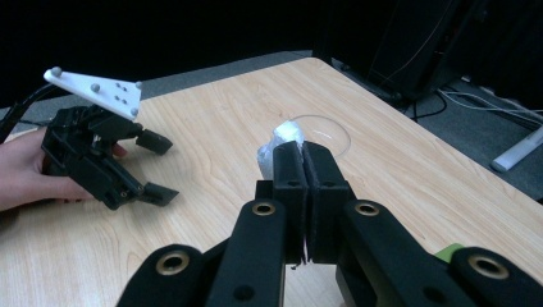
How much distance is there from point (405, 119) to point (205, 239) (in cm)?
39.5

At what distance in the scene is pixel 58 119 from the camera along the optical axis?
251 mm

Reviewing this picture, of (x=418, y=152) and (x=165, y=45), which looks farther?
(x=165, y=45)

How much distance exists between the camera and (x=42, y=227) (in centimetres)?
28.9

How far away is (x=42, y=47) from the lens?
103.0 cm

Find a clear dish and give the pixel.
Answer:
(320, 131)

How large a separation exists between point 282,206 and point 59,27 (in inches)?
51.88

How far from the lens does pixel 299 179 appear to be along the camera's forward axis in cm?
8.4

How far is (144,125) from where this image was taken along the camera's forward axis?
411 millimetres

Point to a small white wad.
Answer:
[282,141]

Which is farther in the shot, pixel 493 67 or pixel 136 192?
pixel 493 67

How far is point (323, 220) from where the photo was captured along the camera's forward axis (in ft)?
0.261

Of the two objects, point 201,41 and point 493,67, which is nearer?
point 201,41

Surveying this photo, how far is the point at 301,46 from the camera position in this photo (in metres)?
1.737

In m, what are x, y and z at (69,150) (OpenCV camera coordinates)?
(-0.177, -0.002, 0.243)

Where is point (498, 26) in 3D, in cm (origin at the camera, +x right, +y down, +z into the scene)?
(138.7, -77.4, 168.4)

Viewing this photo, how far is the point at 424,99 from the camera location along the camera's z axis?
1.748 metres

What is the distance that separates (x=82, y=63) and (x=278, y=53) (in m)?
0.993

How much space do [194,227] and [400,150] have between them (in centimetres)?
32.3
